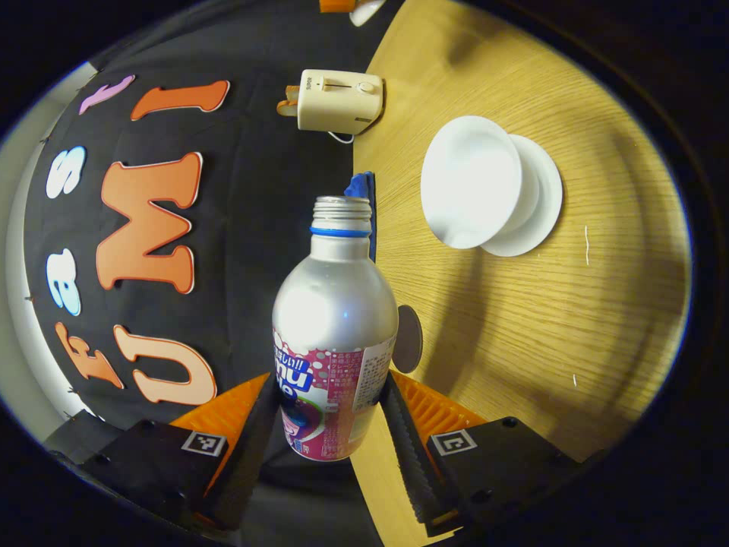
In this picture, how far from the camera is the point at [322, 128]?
about 46.1cm

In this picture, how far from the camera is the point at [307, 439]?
about 10.9cm

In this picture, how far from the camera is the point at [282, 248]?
about 53.8cm

